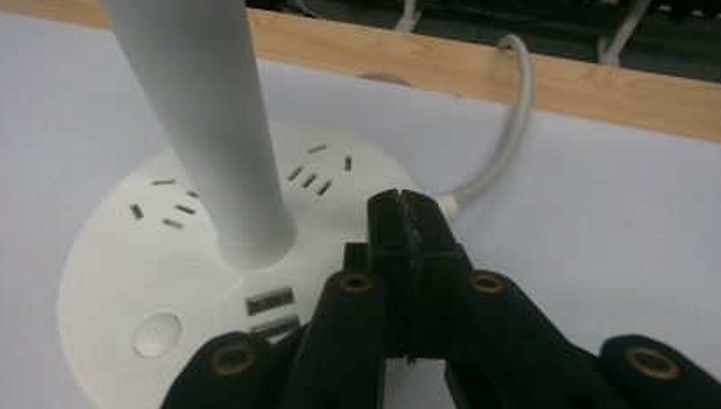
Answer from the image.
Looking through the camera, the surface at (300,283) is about 11.1 centimeters away.
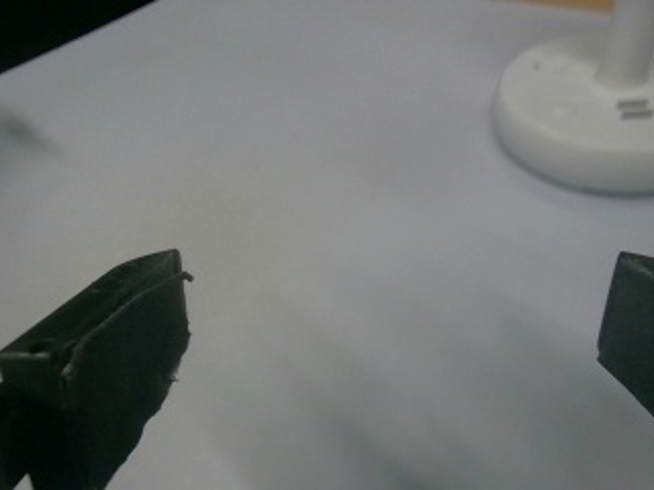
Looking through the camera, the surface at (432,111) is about 28.2 centimeters away.
